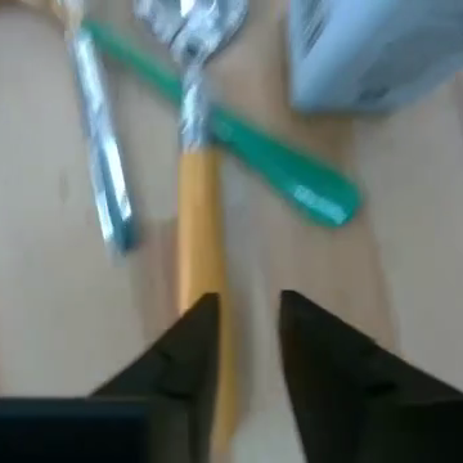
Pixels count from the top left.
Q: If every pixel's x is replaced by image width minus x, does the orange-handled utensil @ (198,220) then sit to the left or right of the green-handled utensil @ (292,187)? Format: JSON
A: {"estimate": "right"}
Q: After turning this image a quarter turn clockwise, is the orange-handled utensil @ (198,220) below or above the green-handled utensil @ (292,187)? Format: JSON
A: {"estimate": "above"}
